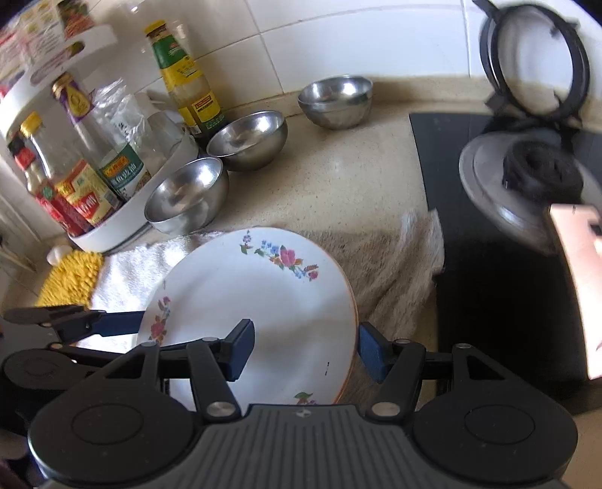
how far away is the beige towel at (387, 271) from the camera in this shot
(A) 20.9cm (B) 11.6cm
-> A
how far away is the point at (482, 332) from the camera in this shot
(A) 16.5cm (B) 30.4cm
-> A
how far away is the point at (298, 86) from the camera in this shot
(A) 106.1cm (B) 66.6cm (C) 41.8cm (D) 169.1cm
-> C
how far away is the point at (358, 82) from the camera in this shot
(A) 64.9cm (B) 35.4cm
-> B
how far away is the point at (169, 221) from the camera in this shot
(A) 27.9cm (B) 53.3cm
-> A
